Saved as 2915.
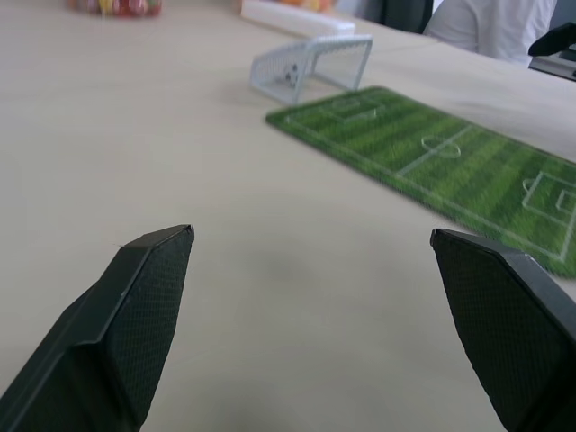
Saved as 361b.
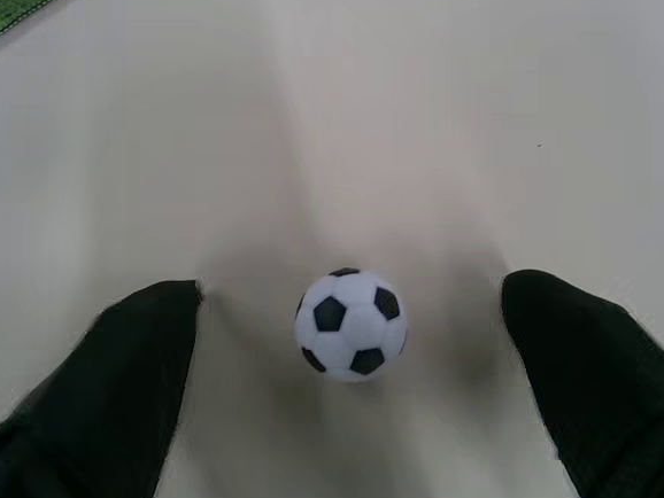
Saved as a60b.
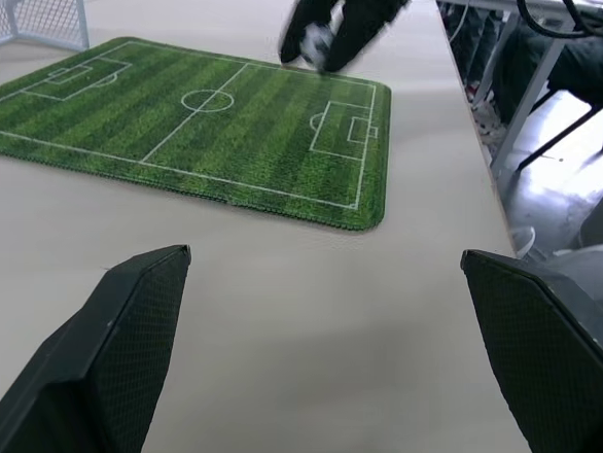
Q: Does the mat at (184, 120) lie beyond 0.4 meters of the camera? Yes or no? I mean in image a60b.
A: No
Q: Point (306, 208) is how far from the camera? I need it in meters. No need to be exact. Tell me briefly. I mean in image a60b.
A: Point (306, 208) sits about 0.18 meters away.
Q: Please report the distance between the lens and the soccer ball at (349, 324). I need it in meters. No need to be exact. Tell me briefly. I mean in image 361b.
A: I'd estimate 0.08 meters.
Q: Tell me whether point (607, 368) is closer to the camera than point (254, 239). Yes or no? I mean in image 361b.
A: Yes
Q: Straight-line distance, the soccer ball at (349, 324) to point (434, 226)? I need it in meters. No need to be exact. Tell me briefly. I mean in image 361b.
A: I'd say 0.04 meters.
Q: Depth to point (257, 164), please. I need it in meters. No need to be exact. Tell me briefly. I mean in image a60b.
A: The depth is 0.21 meters.
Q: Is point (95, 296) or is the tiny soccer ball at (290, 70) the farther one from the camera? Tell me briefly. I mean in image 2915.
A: The tiny soccer ball at (290, 70).
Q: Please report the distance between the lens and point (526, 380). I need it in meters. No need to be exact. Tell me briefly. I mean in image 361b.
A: 0.10 meters from the camera.
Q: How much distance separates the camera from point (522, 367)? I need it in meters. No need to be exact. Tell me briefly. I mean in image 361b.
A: 0.10 meters or so.
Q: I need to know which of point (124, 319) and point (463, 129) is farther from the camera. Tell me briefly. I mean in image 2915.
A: Point (463, 129) is the more distant one.
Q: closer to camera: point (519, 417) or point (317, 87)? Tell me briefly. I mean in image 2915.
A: That's point (519, 417).
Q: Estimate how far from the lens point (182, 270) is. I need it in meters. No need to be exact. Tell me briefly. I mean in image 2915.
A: I'd say 0.09 meters.
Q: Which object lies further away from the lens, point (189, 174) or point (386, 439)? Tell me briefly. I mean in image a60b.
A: It would be point (189, 174).
